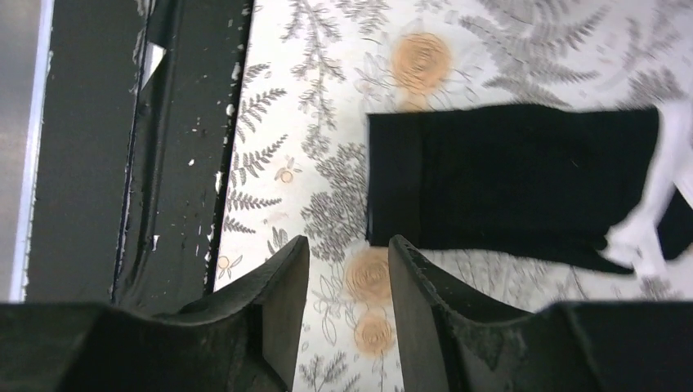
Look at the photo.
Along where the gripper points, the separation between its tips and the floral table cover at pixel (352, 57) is 5 inches.
